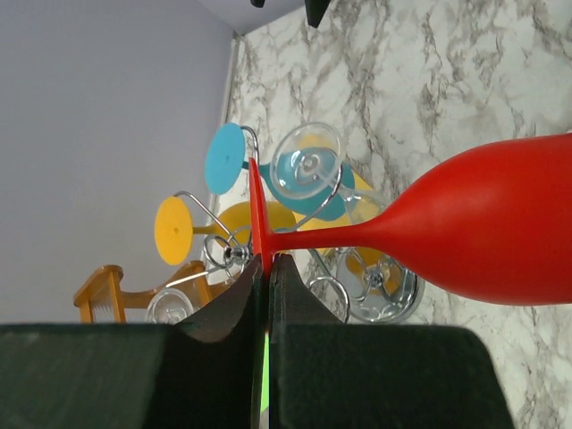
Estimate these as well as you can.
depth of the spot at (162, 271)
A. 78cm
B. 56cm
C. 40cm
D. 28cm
A
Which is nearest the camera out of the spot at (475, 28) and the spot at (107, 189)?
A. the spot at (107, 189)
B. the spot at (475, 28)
B
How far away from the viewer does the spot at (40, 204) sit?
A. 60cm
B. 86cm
A
